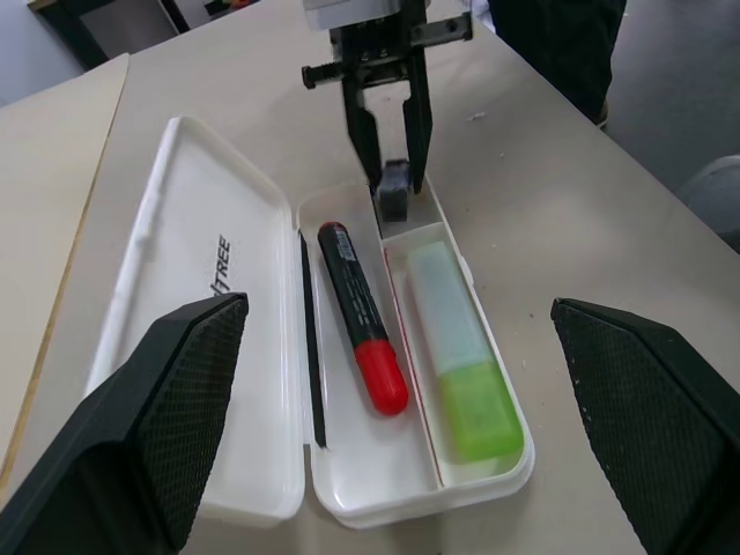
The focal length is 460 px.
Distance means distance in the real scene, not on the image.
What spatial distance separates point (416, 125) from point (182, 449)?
22.6 centimetres

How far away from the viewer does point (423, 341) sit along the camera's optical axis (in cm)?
21.5

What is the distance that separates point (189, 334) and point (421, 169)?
0.211 meters

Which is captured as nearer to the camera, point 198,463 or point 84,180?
point 198,463

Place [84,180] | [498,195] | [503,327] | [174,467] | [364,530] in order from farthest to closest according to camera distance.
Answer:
[84,180]
[498,195]
[503,327]
[364,530]
[174,467]

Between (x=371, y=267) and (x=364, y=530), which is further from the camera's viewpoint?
(x=371, y=267)

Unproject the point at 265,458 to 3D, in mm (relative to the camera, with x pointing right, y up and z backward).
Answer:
(-38, -66, -167)

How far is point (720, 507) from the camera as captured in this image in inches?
2.32

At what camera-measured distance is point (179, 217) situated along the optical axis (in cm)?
20.1

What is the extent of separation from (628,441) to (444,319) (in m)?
0.138

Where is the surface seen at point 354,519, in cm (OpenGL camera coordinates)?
(-0.6, -9.0, -16.9)

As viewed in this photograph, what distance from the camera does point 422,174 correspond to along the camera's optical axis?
0.873 ft

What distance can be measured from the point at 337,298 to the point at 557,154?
0.521 feet

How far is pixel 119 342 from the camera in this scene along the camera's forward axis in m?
0.140

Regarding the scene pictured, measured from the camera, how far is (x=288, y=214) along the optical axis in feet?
0.931

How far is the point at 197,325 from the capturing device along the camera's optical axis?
78 millimetres

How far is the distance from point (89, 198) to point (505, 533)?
0.426 metres

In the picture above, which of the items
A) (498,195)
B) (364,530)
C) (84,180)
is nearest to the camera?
(364,530)

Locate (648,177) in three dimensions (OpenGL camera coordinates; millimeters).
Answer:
(150, 55, -244)

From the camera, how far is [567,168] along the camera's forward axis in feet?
0.865

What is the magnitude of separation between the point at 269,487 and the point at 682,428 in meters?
0.135

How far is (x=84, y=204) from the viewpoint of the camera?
40.6cm
